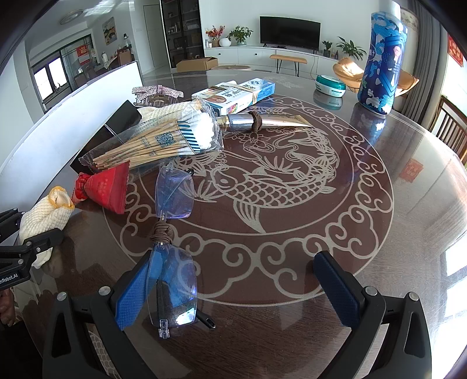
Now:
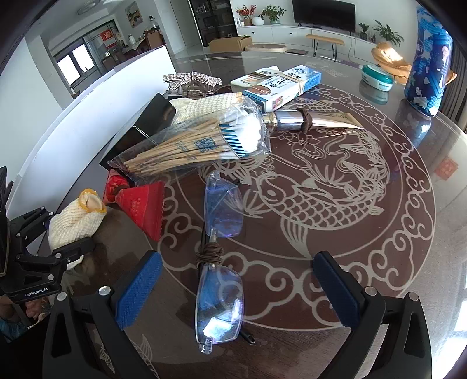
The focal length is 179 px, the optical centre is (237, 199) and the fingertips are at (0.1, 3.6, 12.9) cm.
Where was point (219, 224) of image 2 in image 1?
[169, 206]
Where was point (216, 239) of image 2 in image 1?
[166, 219]
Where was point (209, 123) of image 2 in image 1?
[169, 121]
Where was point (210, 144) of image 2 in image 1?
[169, 139]
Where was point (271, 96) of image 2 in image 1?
[226, 103]
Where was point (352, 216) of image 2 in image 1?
[303, 195]
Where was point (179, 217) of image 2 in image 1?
[140, 208]
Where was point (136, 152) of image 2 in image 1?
[104, 149]
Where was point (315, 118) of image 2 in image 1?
[265, 119]
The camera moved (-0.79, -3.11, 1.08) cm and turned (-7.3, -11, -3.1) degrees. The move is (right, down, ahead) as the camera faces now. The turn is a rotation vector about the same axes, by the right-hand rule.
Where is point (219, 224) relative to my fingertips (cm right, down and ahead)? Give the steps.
Same point in image 1: (169, 206)
Lens distortion: small
Without the rotation = (169, 206) rotated by (7.3, 11, 3.1) degrees = (206, 181)
Shift in y = 181 − 224 = -43 px
Pixels from centre = 181 − 199 = -18 px
Depth = (focal length × move down − pixels from centre × move ahead) ÷ shift = (179 × (-3.11) − (-18) × 1.08) ÷ (-43) = (-556.69 − (-19.44)) ÷ (-43) = -537.25 ÷ (-43) = 12.5 cm
Right of the camera = (x − centre x) × depth ÷ focal length = (219 − 237) × 12.5 ÷ 179 = -1.3 cm
Down from the camera = (y − centre y) × depth ÷ focal length = (224 − 199) × 12.5 ÷ 179 = 1.7 cm
From the fingertips = (right, down, depth) − fingertips = (-1.3, 1.7, 12.5) − (0.1, 3.6, 12.9) = (-1.4, -1.9, -0.4) cm
Would closing now pinch that exact spot? no
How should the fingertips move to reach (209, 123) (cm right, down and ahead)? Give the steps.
Same point in image 1: (169, 121)
Lens distortion: too large to triangulate
Estimated depth ≈ 13.0 cm
Right of the camera ≈ -2.2 cm
Down from the camera ≈ -6.0 cm
From the fingertips = (right, down, depth) − fingertips = (-2.2, -6.0, 13.0) − (0.1, 3.6, 12.9) = (-2.3, -9.6, 0.1) cm
Would closing now pinch that exact spot? no
